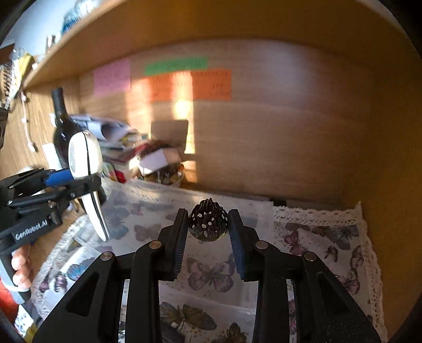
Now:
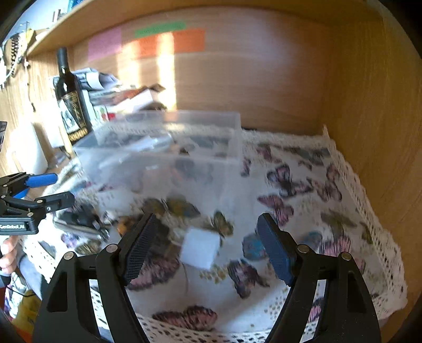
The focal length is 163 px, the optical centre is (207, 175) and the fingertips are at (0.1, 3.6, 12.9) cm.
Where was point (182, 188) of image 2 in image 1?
[199, 294]
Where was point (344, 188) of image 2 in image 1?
[364, 276]
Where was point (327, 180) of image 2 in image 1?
[350, 269]
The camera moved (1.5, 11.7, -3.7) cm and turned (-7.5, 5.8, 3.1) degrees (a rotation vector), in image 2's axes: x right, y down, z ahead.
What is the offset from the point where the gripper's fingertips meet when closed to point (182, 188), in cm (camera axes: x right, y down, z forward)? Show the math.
Same point in image 1: (199, 294)
Lens distortion: too large to triangulate
Depth by eye ≈ 20.7 cm
Right of the camera ≈ -3.2 cm
Down from the camera ≈ 1.8 cm
Offset = (right, down, depth) - fingertips = (-3.2, 1.8, 20.7) - (0.1, 3.6, 12.9) = (-3.3, -1.8, 7.8) cm
Is that point where the fingertips would close? no
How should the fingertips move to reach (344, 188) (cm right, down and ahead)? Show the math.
Same point in image 1: (364, 276)
Lens distortion: too large to triangulate
Depth by eye ≈ 21.7 cm
Right of the camera ≈ 24.9 cm
Down from the camera ≈ 2.5 cm
Offset = (right, down, depth) - fingertips = (24.9, 2.5, 21.7) - (0.1, 3.6, 12.9) = (24.8, -1.1, 8.8) cm
Is that point where the fingertips would close? no
